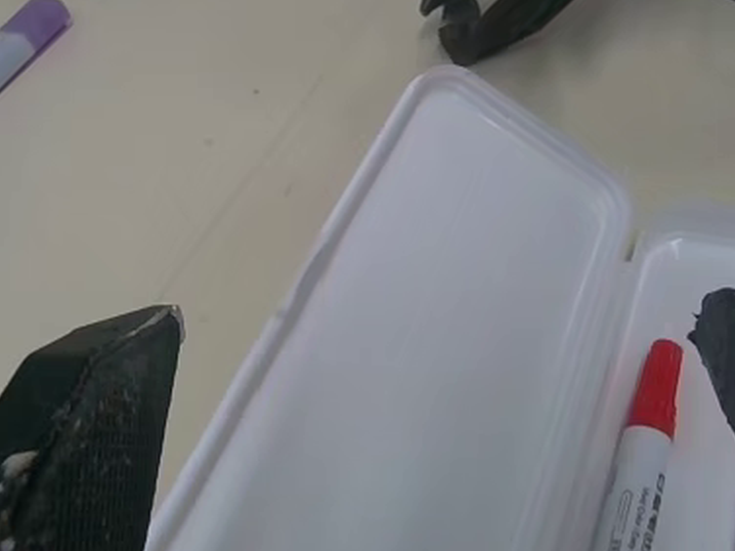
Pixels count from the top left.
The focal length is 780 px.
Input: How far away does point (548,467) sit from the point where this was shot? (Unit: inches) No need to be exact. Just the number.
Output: 8
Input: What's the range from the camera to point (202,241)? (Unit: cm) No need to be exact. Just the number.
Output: 32
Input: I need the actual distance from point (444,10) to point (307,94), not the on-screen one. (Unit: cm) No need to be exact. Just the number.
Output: 7
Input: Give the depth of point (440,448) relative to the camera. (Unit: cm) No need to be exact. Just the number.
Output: 20
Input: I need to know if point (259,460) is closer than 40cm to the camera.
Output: yes
